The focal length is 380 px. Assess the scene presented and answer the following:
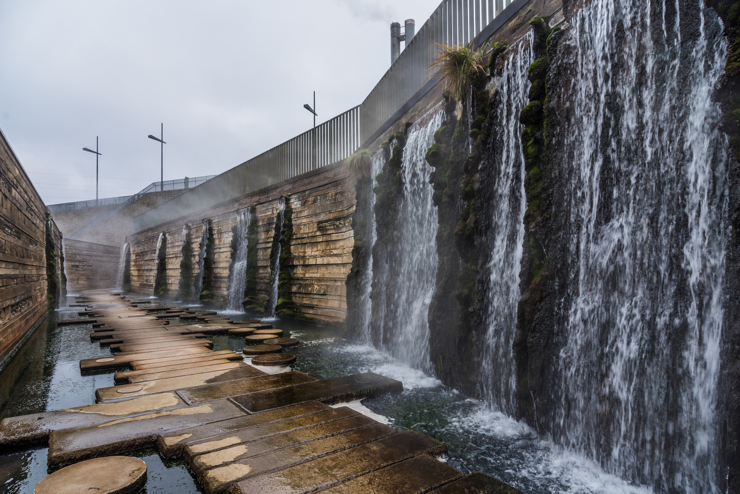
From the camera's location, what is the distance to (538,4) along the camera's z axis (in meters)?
4.48

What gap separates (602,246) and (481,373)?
2053 millimetres

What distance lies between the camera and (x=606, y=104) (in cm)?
341

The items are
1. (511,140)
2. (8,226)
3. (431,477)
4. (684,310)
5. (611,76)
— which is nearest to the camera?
(431,477)

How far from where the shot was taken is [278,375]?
4.54 meters

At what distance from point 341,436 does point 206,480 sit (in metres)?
0.92

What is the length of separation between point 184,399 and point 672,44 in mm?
5157

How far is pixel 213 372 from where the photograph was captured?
474 centimetres

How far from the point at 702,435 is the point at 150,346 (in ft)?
23.0

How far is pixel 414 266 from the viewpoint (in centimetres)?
694

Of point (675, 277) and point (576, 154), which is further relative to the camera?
point (576, 154)

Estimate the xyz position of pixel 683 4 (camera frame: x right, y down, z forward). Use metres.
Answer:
(2.38, -1.84, 2.88)

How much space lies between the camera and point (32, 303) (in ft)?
28.9

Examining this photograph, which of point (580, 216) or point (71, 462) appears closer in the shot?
point (71, 462)

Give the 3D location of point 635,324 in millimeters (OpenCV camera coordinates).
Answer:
(2062, 603, 2965)

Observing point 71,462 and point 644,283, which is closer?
point 71,462

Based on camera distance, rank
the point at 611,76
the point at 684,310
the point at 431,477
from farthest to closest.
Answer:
the point at 611,76 → the point at 684,310 → the point at 431,477

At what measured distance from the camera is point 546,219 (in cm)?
375

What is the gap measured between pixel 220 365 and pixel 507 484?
4.05 m

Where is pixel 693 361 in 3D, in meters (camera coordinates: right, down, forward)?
(2.19, 0.78, 2.58)

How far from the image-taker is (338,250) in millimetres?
10273

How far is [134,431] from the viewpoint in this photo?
2.86 m

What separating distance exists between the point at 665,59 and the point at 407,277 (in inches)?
192
